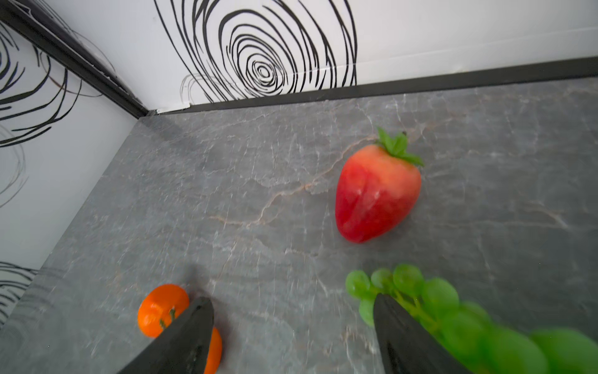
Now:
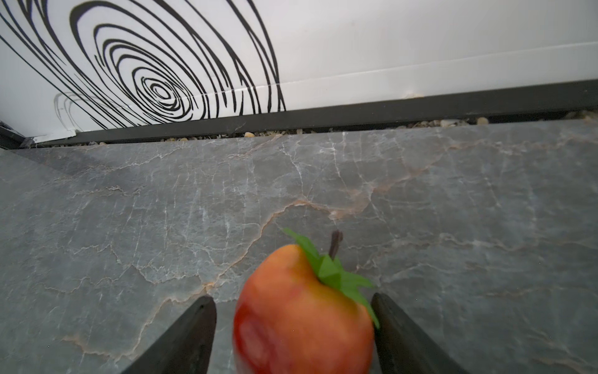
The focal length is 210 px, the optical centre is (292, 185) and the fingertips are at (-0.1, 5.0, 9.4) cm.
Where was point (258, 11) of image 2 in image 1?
[351, 10]
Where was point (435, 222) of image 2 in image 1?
[466, 144]
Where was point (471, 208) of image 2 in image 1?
[493, 135]
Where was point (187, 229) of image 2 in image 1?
[289, 157]
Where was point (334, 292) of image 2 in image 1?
[398, 158]
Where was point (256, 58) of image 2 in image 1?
[342, 45]
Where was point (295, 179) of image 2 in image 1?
[367, 124]
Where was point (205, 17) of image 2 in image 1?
[312, 16]
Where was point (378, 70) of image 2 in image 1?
[435, 51]
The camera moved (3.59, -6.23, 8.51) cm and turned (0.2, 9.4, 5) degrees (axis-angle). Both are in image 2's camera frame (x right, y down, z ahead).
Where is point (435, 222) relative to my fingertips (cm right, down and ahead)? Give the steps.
In image 1: (466, 144)
Lens distortion: small
Without the rotation = (466, 144) rotated by (-0.2, -9.4, -5) degrees = (411, 137)
Disparity in y = 137 - 222 = -85 px
Pixels from centre = 137 - 185 = -48 px
Depth = (focal length × move down - pixels from centre × move ahead) / disparity = (210 × (-6.23) - (-48) × 8.51) / (-85) = (-1308.3 - (-408.48)) / (-85) = -899.82 / (-85) = 10.6 cm
Right of the camera = (x - centre x) × depth / focal length = (435 - 292) × 10.6 / 210 = 7.2 cm
Down from the camera = (y - centre y) × depth / focal length = (222 - 185) × 10.6 / 210 = 1.9 cm
Offset = (right, down, depth) - fingertips = (7.2, 1.9, 10.6) - (-0.1, 5.0, 9.4) = (7.3, -3.1, 1.2) cm
Between the fingers? no
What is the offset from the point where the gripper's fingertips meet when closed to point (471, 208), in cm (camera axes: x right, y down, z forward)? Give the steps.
In image 1: (493, 135)
Lens distortion: small
Without the rotation = (493, 135) rotated by (-0.2, -9.4, -5) degrees = (431, 128)
Disparity in y = 128 - 208 = -80 px
Pixels from centre = 128 - 185 = -57 px
Depth = (focal length × move down - pixels from centre × move ahead) / disparity = (210 × (-6.23) - (-57) × 8.51) / (-80) = (-1308.3 - (-485.07)) / (-80) = -823.23 / (-80) = 10.3 cm
Right of the camera = (x - centre x) × depth / focal length = (471 - 292) × 10.3 / 210 = 8.8 cm
Down from the camera = (y - centre y) × depth / focal length = (208 - 185) × 10.3 / 210 = 1.1 cm
Offset = (right, down, depth) - fingertips = (8.8, 1.1, 10.3) - (-0.1, 5.0, 9.4) = (8.9, -3.9, 0.9) cm
Between the fingers? no
